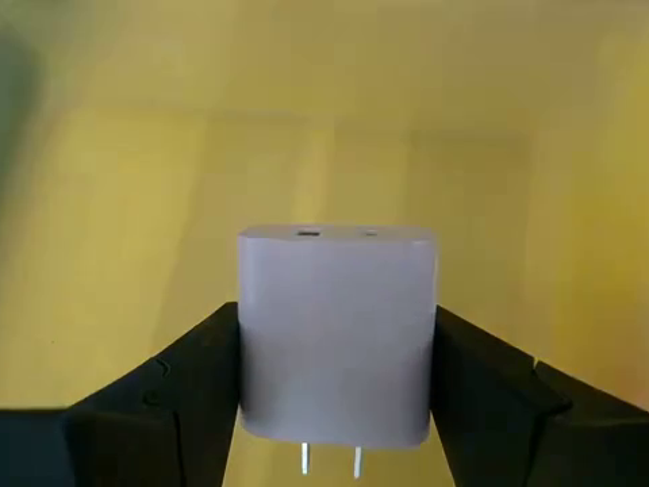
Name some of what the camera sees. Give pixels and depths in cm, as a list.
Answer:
- pale charger cube (337, 332): 8.2 cm

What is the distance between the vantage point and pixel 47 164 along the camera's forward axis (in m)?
0.201

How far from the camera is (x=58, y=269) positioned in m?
0.188

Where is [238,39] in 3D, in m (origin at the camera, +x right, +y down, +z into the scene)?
(-0.035, -0.083, 0.177)

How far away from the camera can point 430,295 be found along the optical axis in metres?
0.084

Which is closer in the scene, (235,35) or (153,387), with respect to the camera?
(153,387)

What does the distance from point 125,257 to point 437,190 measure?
0.444 feet

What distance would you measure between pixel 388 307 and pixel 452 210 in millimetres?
104

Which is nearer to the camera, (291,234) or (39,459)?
(39,459)

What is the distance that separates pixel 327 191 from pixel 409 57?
6.8cm

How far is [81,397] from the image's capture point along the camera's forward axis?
172mm

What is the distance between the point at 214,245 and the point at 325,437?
0.376ft

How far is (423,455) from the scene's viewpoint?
0.154 metres

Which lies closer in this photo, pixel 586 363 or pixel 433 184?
pixel 586 363

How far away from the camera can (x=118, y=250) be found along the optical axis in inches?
7.38

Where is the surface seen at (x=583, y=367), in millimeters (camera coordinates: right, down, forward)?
(89, 43, 155)

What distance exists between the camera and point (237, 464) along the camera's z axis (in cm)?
7.1

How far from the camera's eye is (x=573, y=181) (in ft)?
0.564
